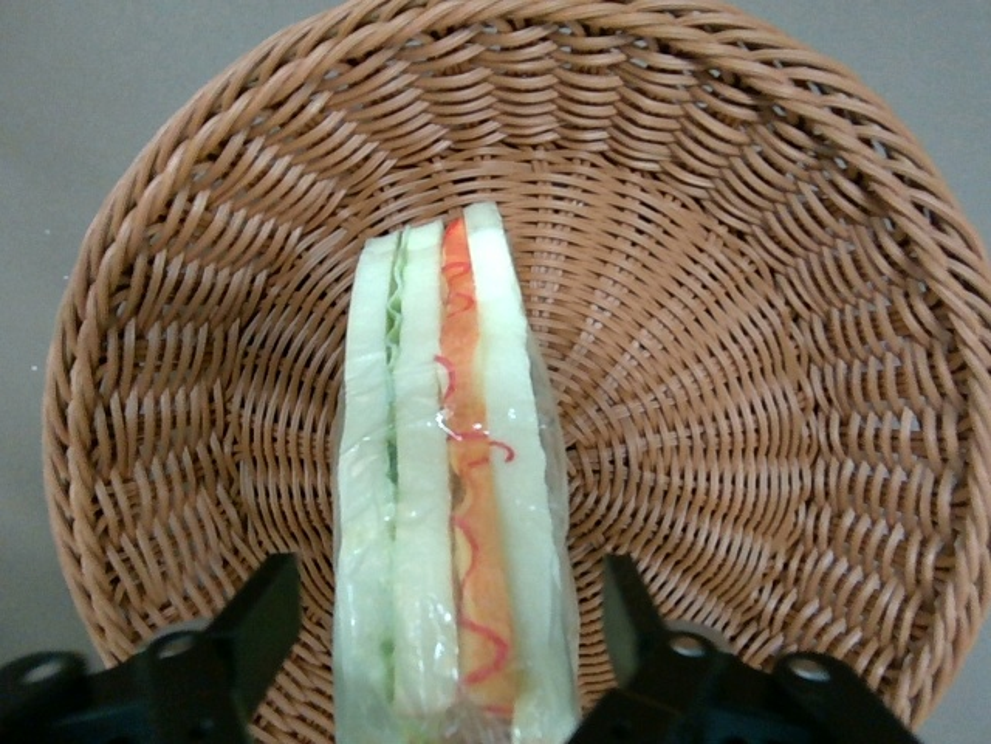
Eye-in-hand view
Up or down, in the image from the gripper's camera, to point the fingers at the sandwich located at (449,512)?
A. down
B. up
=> B.
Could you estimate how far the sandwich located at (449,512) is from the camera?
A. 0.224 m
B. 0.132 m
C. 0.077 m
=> B.
